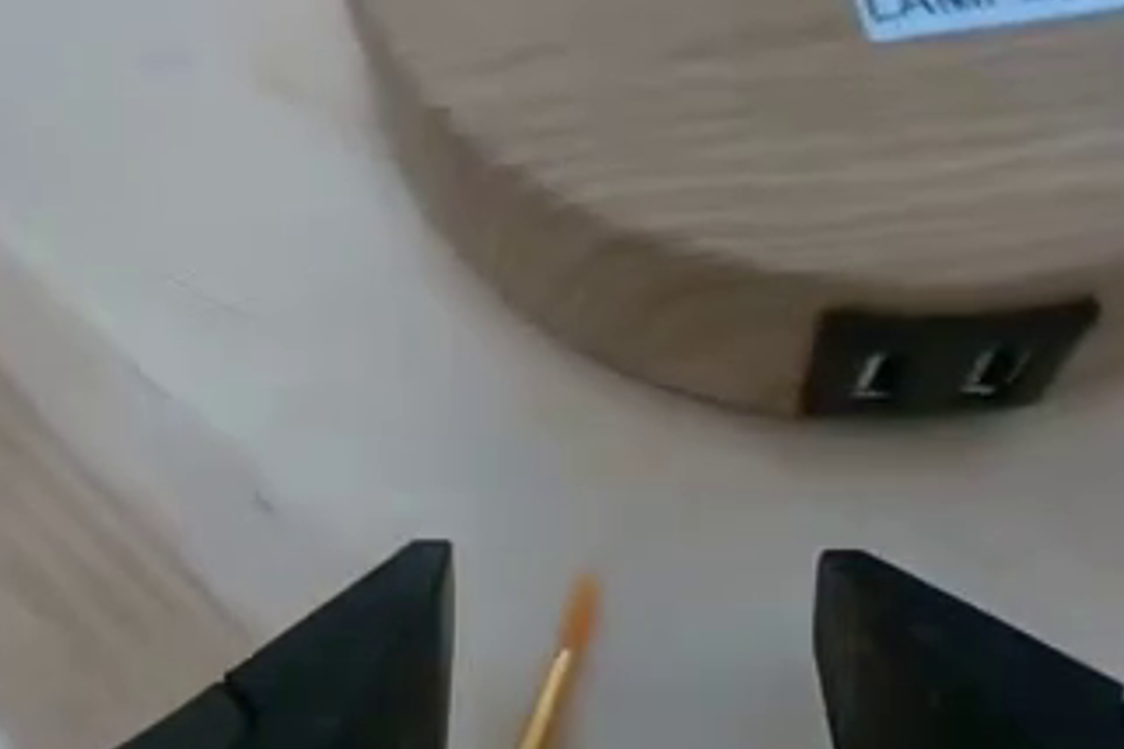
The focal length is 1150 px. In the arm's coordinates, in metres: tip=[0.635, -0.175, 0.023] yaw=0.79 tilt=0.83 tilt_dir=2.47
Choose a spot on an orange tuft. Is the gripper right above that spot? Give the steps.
Orange tuft: pixel (583, 607)
Spot straight below the gripper: (650, 645)
Offset right in the image ≈ -0.008 m
Offset up in the image ≈ 0.005 m
Image right, in the arm's axes = (cos(yaw), sin(yaw)) = (cos(0.79), sin(0.79)) = (0.704, 0.710)
Image up, in the arm's axes = (-sin(yaw), cos(yaw)) = (-0.710, 0.704)
Move = offset right * image right + offset up * image up = -0.008 * (0.704, 0.710) + 0.005 * (-0.710, 0.704) = (-0.009, -0.002) m
Goal = tip + move = (0.635, -0.175) + (-0.009, -0.002) = (0.626, -0.177) m
Distance to move = sqrt((-0.009)^2 + (-0.002)^2) = 0.009 m
Lined up (within 0.02 m)? 0.009 < 0.02, so yes
